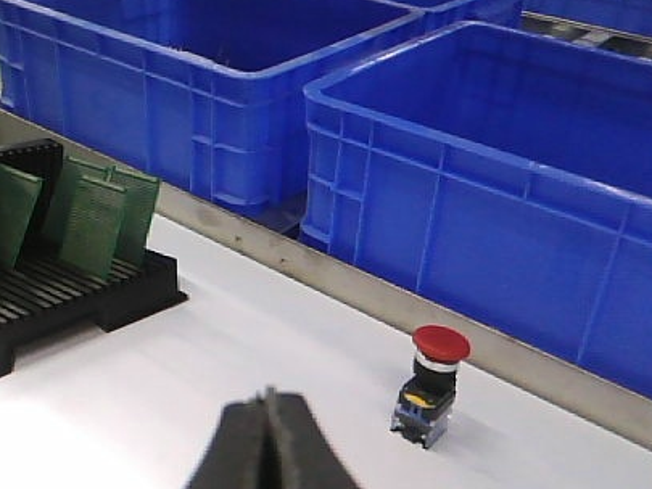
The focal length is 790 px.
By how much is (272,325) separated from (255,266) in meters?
0.113

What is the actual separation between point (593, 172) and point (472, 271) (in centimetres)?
29.5

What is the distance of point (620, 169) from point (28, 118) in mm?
676

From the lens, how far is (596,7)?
211.4cm

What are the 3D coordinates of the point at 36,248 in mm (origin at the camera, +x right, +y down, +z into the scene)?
(-248, 3, 660)

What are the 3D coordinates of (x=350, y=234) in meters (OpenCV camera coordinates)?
(0.021, -0.009, 0.714)

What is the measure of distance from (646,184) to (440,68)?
242 millimetres

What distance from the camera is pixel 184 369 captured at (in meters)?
0.584

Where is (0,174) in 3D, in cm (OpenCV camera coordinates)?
(-27.1, -5.8, 64.1)

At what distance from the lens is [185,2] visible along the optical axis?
3.718 feet

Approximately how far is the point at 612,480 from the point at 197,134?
1.541 feet

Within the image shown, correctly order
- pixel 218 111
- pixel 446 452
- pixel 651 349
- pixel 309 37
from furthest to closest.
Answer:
pixel 309 37, pixel 218 111, pixel 651 349, pixel 446 452

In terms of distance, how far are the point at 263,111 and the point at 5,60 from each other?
1.254 ft

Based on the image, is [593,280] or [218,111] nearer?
[593,280]

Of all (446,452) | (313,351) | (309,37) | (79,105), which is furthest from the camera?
(309,37)

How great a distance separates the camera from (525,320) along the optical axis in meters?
0.646

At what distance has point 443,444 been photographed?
0.562 meters

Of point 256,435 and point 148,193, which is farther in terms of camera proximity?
point 148,193

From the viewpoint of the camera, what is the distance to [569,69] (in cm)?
86.0

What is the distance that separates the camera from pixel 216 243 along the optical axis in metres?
0.797

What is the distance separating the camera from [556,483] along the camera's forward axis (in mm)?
547

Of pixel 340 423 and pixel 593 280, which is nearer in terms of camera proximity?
pixel 340 423

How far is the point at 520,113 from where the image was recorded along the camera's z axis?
0.901 meters
